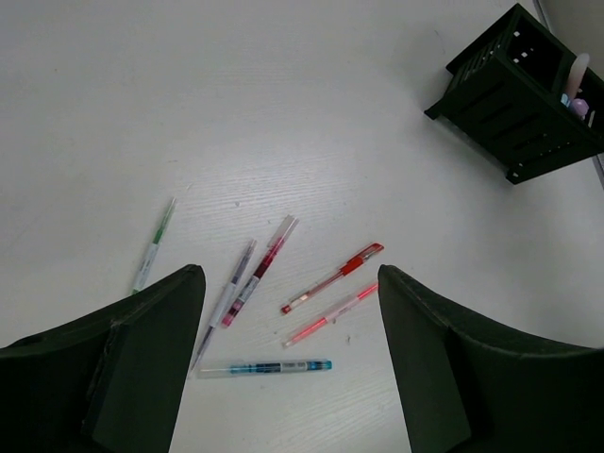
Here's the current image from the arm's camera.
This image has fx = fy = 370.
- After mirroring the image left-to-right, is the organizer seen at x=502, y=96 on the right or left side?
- Left.
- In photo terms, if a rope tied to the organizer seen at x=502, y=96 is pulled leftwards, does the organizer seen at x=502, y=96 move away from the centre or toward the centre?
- Toward the centre.
